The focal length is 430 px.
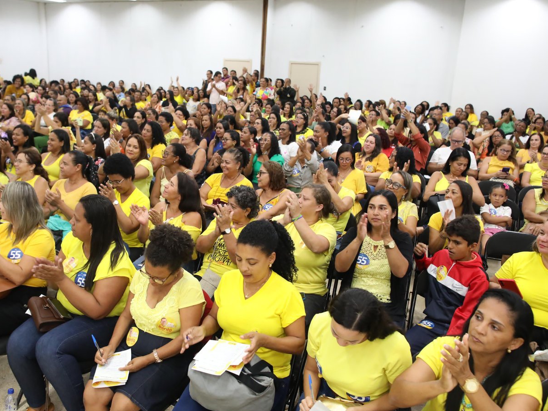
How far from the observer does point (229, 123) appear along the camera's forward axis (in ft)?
22.0

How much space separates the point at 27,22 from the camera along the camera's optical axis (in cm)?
1716

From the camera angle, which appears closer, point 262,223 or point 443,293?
point 262,223

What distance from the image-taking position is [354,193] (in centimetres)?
421

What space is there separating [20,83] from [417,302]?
1373cm

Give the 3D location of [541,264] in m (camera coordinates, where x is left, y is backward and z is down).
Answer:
(-1.52, -2.61, 0.34)

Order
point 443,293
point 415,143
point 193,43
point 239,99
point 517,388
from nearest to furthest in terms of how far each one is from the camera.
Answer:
point 517,388 → point 443,293 → point 415,143 → point 239,99 → point 193,43

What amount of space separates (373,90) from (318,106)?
453 centimetres

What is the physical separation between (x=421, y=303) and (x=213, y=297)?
2409 millimetres

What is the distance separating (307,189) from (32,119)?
6939mm

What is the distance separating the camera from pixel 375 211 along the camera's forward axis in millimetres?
2746

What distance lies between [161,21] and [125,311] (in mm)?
15652

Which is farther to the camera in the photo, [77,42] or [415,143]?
[77,42]

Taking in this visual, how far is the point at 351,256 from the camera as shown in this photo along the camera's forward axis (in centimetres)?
273

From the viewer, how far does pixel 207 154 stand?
619cm

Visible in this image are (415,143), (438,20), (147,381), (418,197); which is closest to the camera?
(147,381)

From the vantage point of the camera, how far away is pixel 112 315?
8.16ft

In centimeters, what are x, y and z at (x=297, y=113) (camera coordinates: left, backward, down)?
(-36, -676, -143)

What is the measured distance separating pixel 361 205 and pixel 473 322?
2.24 m

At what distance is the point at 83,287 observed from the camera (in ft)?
7.88

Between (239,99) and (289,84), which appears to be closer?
(239,99)

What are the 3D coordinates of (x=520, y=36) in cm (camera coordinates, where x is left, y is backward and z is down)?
(-611, -1127, -422)

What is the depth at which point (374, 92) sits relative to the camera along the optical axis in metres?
13.4
